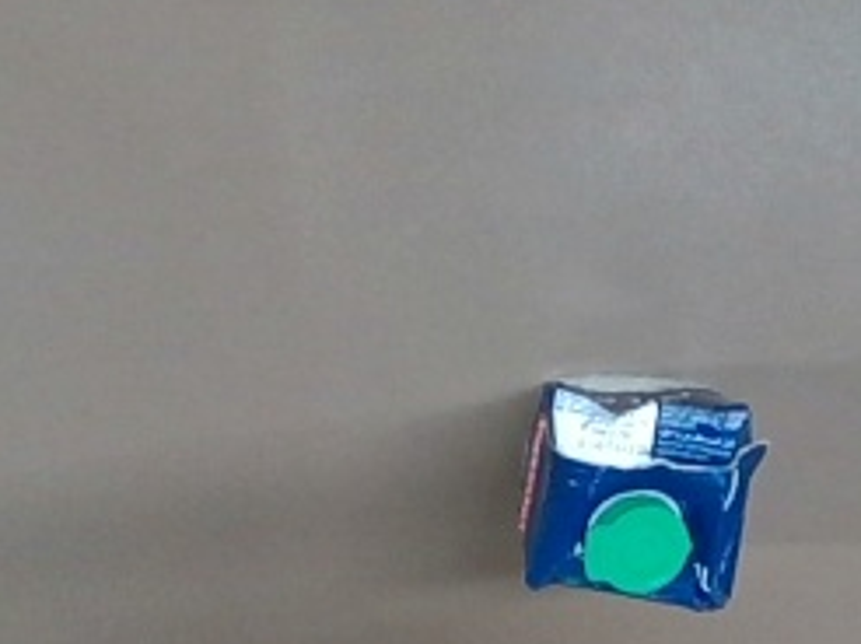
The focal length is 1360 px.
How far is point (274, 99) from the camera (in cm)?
63.5
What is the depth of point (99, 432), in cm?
65.3
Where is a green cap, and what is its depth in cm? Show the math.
Pixel: (635, 537)
Opposite edges: (586, 542), (691, 542)
Span in pixels = 691 - 586 = 105 px
True span ~ 3.4 cm
Distance from the camera = focal length * true span / span in pixels = 1360 * 3.4 / 105 = 44.0 cm
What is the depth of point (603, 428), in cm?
43.2
